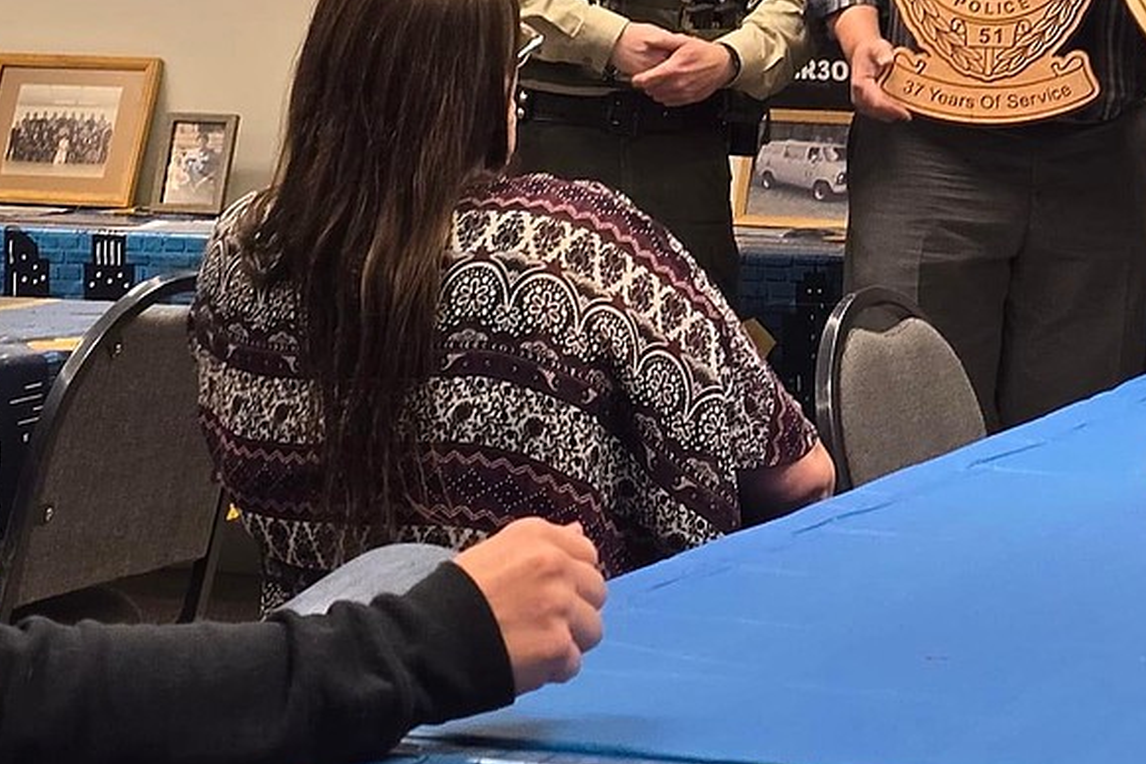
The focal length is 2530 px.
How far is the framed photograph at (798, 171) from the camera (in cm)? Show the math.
Edges: (791, 111), (791, 230)
Physical size: about 24.5 cm
Size in the image = 230 - 111 = 119 px
Distance = focal length * physical size / size in the image = 2530 * 24.5 / 119 = 520.9 cm
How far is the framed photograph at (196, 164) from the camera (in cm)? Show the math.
Edges: (206, 114), (188, 215)
Physical size: about 22.8 cm
Size in the image = sqrt((206 - 188)^2 + (215 - 114)^2) = 103 px
Distance = focal length * physical size / size in the image = 2530 * 22.8 / 103 = 560.0 cm
